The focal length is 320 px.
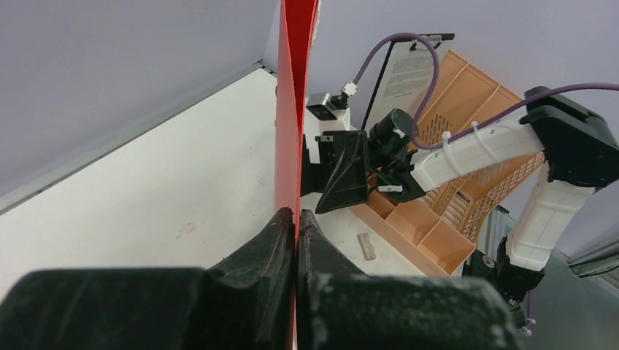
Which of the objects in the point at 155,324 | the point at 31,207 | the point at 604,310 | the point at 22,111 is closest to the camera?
the point at 155,324

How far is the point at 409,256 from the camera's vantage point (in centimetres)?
64.3

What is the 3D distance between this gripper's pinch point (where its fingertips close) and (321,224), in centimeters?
49.0

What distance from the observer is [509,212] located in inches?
33.95

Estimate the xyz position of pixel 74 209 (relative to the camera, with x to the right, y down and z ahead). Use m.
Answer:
(-0.365, 0.048, 0.490)

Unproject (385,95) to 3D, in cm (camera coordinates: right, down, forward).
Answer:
(16.1, -17.5, 65.7)

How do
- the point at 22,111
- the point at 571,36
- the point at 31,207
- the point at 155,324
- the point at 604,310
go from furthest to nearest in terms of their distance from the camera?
the point at 604,310, the point at 571,36, the point at 31,207, the point at 22,111, the point at 155,324

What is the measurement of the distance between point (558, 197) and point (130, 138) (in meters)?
0.73

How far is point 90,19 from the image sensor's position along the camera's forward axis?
0.43m

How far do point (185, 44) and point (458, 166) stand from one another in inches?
21.91

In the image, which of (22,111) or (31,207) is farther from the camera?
(31,207)

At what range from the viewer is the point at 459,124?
0.77 m

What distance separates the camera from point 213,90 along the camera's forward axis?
30.58 inches

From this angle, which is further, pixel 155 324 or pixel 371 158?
pixel 371 158

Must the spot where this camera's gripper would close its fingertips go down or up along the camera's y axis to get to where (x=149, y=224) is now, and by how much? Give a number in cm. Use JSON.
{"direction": "down", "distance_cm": 5.7}

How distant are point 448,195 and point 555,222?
0.28m

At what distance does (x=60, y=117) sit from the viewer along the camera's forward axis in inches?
19.12

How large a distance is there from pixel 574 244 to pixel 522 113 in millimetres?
641

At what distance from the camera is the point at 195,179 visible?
60.1cm

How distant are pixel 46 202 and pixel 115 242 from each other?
0.12m

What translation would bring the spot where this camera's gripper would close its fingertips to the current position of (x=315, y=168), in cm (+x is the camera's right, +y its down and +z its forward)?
(1.8, -3.4, 36.8)

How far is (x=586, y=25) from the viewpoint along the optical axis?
1.923ft

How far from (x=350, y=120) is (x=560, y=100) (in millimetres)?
551

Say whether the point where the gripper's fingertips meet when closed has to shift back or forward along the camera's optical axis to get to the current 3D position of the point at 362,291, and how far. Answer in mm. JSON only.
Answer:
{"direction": "back", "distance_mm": 117}

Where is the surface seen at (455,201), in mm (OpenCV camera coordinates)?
(382, 58, 812)

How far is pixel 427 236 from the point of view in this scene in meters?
0.64

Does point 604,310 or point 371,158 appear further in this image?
point 604,310
